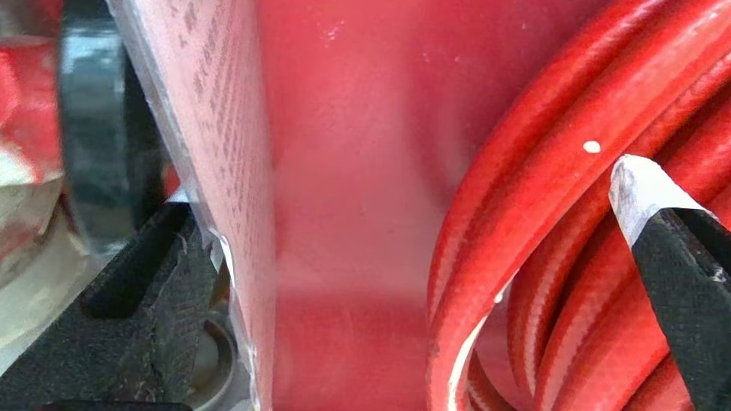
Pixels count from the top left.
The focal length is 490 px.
closest to cam between the surface at [525, 129] and the surface at [678, 63]?
The surface at [678, 63]

Quick one: depth of the surface at [441, 105]? A rough figure will do. Write numbers in words.
Nine inches

Verify: the surface at [574, 291] has smaller depth from the camera than the surface at [730, 286]. Yes or no?
No

Estimate how far the surface at [389, 303] lies from the surface at [103, 394] in the physical scene. A rough figure will do. Write numbers in words.
Twelve inches

Where along the depth axis is the surface at [389, 303], counting from the camera? A rough figure will do. Write numbers in words.
Fourteen inches

